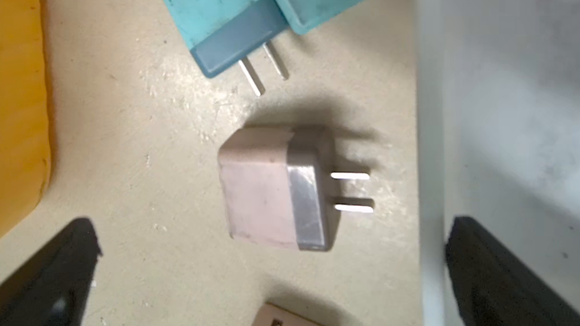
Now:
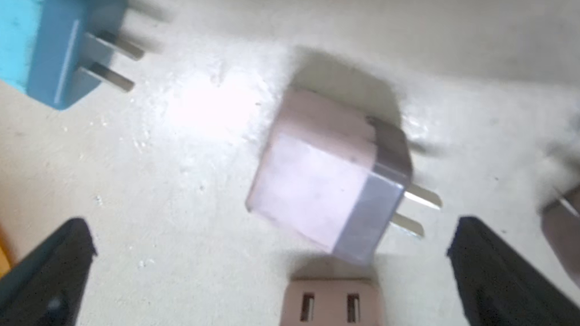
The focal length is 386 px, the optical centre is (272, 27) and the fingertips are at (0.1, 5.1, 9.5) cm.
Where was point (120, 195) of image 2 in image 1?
[167, 165]
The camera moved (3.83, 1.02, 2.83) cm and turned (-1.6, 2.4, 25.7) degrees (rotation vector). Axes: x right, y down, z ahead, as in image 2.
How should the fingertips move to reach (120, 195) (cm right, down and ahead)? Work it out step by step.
Match in image 1: (167, 165)
Lens distortion: small
Corrected for the turn = (167, 165) rotated by (1.6, -2.4, -25.7) degrees = (219, 190)
Disparity in x = 219 - 120 = 99 px
Pixels from centre = 219 - 272 = -53 px
Depth = (focal length * move right - pixels from centre * move ahead) / disparity = (386 * 3.83 - (-53) * 2.83) / 99 = (1478.38 - (-149.99)) / 99 = 1628.37 / 99 = 16.4 cm
Right of the camera ≈ -6.5 cm
Down from the camera ≈ 6.7 cm
Offset = (right, down, depth) - fingertips = (-6.5, 6.7, 16.4) - (0.1, 5.1, 9.5) = (-6.6, 1.6, 6.9) cm
Would the fingertips close on that exact spot? no
